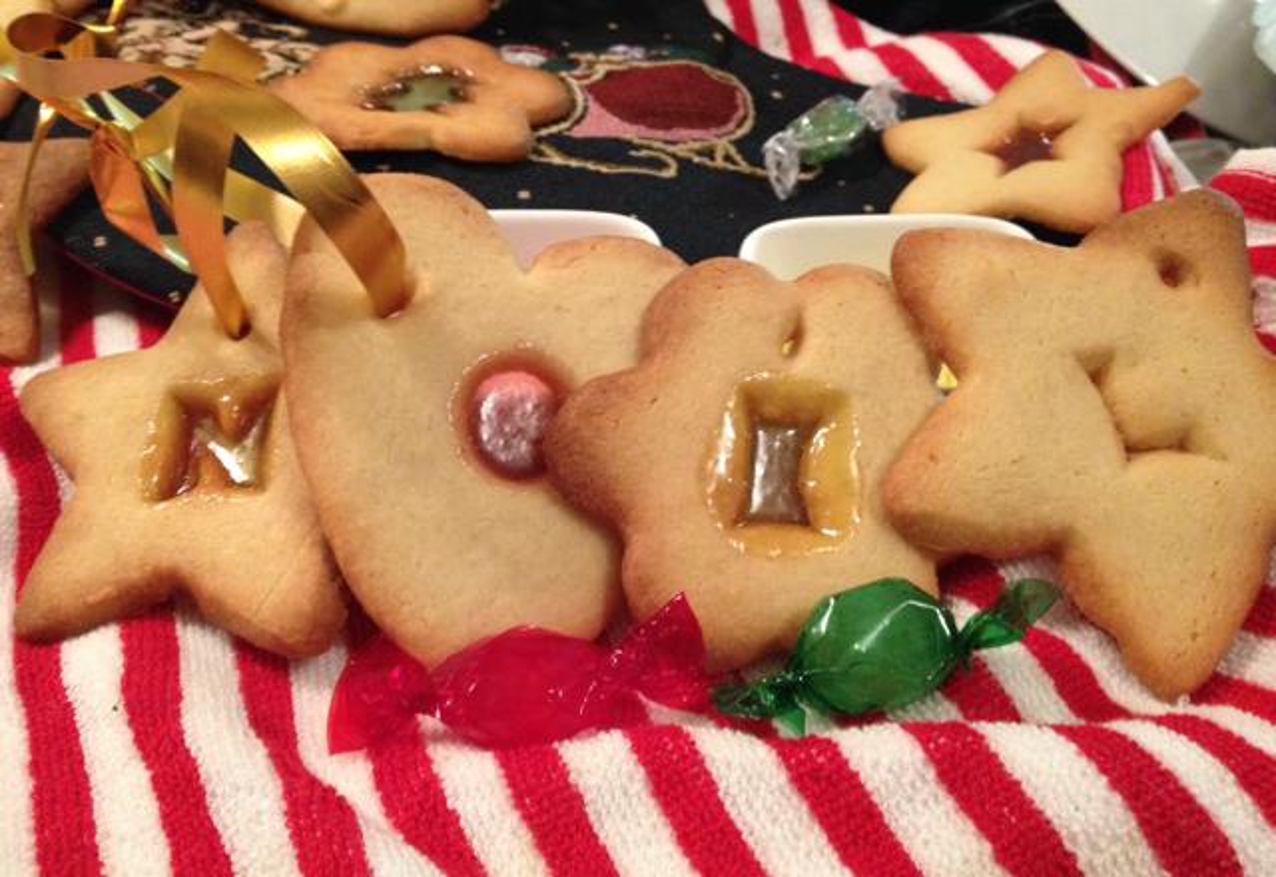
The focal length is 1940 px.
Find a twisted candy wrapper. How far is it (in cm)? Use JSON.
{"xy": [523, 686], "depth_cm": 32.4}
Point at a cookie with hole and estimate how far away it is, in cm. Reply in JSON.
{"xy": [459, 419], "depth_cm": 34.5}
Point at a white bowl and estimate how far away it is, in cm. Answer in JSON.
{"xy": [850, 240], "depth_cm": 42.1}
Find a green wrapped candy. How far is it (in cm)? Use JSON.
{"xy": [882, 650], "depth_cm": 32.5}
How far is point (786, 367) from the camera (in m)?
0.350
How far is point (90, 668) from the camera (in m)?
0.340
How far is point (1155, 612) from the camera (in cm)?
33.9
